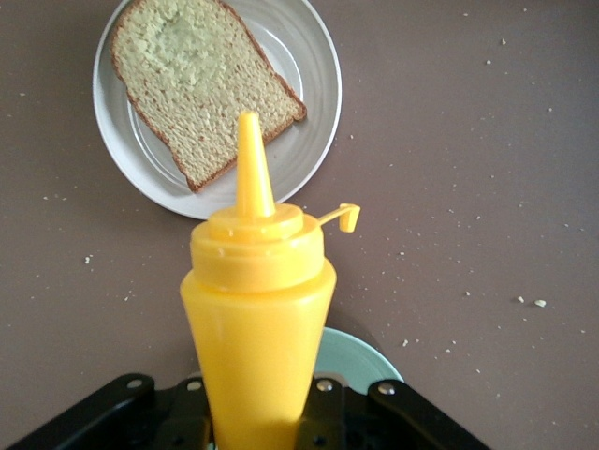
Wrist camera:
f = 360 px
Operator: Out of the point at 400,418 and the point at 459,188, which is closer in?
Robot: The point at 400,418.
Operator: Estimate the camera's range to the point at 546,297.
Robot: Roughly 0.316m.
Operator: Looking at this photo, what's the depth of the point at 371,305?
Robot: Roughly 0.325m.
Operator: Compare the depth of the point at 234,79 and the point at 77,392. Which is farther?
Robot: The point at 77,392.
